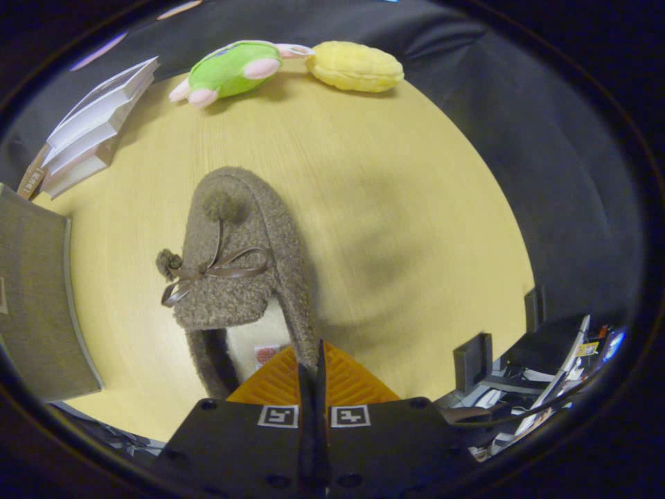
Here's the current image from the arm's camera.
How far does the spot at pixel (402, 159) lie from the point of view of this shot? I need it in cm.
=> I'd say 26.3 cm.
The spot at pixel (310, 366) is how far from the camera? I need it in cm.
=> I'd estimate 10.5 cm.
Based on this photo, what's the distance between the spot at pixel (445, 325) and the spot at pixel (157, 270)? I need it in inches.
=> roughly 11.6 in
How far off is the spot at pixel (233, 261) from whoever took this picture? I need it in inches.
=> 4.8 in.
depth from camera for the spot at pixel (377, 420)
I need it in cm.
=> It's roughly 5.5 cm from the lens.
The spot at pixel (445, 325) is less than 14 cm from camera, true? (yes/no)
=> No.
